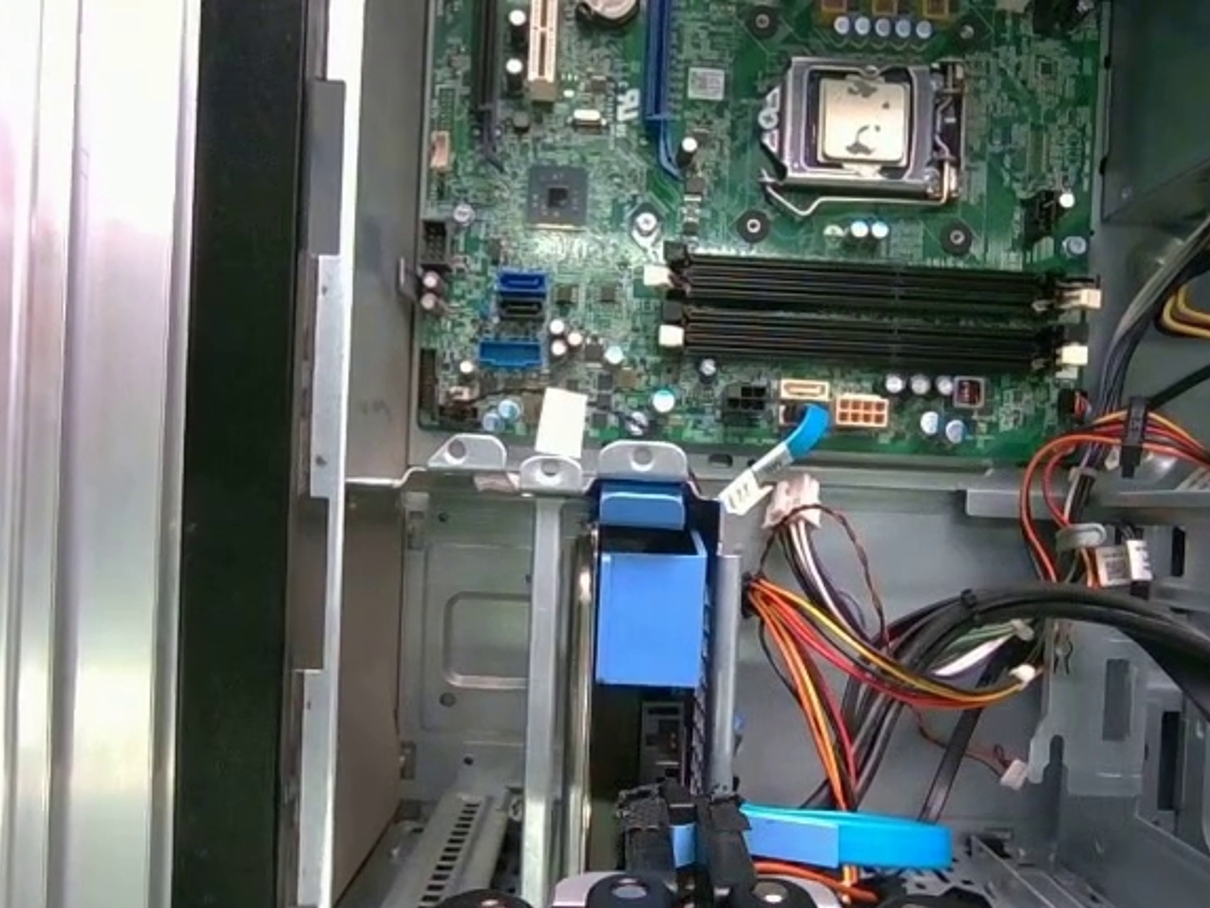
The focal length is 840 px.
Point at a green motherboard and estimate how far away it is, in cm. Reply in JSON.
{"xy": [714, 216], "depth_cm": 30.1}
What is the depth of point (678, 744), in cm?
17.0
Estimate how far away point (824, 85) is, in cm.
29.7
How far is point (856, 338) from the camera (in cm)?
29.7
